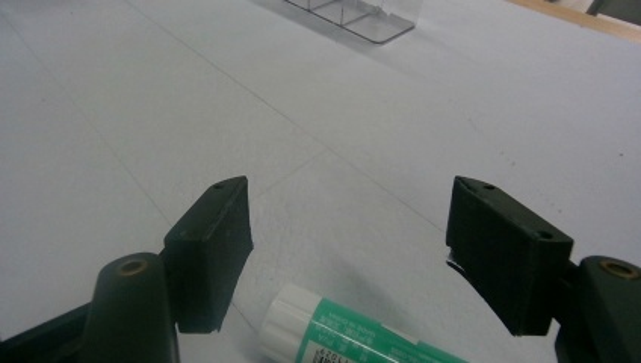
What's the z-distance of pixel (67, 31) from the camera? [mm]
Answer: approx. 272 millimetres
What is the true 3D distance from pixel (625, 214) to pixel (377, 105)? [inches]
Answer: approx. 6.0 inches
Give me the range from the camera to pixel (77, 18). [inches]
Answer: approx. 11.3 inches
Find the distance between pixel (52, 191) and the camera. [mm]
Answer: approx. 169 millimetres
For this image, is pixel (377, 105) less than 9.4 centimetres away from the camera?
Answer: no
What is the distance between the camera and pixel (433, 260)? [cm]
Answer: approx. 15.3 centimetres
